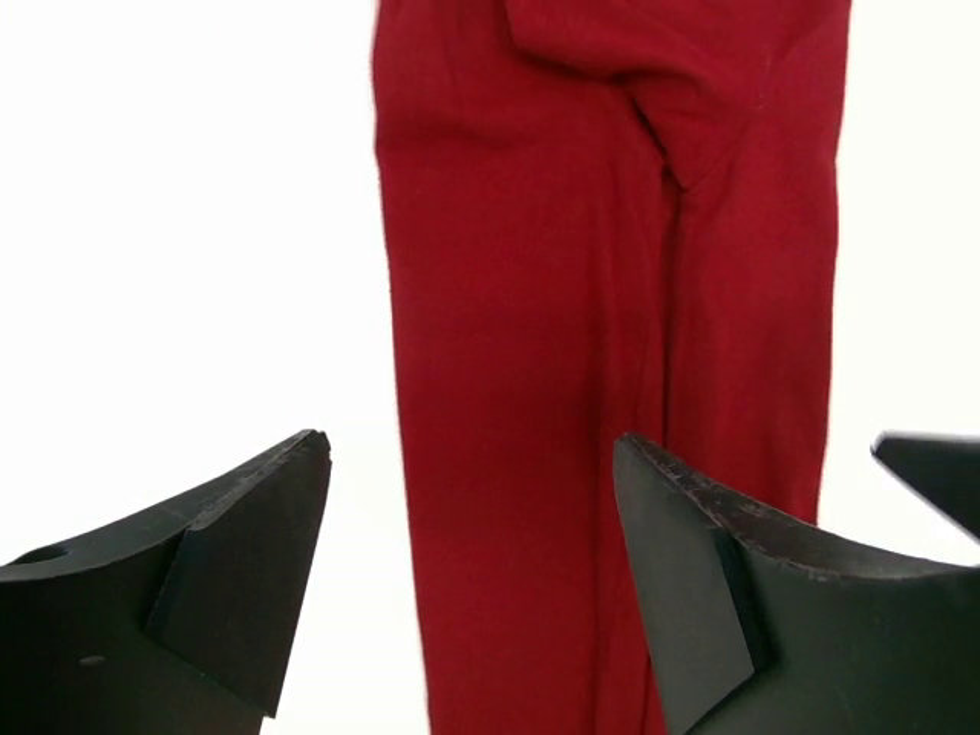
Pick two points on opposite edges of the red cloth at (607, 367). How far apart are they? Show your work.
Actual size ~ 22.8 cm
Edges: (397, 367), (829, 367)
Apparent size = 829 - 397 = 432 px
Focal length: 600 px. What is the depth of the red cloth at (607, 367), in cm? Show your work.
Depth = focal length * actual size / apparent size = 600 * 22.8 / 432 = 31.7 cm
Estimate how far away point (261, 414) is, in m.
0.31
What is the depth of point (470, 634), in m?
0.32
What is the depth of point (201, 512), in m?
0.09
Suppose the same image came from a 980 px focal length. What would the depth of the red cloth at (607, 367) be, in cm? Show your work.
Depth = focal length * actual size / apparent size = 980 * 22.8 / 432 = 51.7 cm
